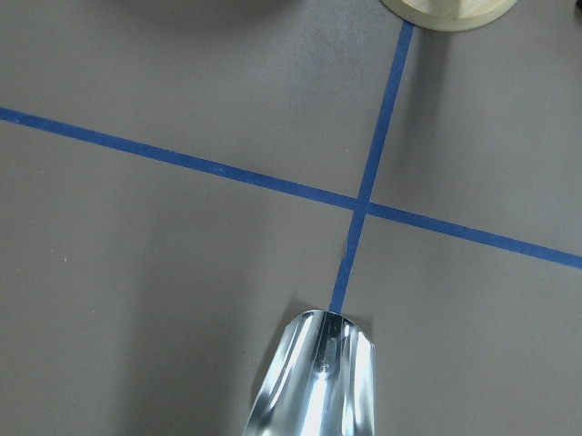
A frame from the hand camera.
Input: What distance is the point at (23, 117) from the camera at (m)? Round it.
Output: 0.34 metres.
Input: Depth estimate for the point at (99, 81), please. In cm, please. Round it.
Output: 34 centimetres.
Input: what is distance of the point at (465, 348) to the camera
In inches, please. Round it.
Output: 13 inches.
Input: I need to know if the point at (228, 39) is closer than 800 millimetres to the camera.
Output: Yes.
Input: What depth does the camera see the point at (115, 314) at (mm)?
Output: 334 millimetres.
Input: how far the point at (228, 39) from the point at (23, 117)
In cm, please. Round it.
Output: 18 centimetres.
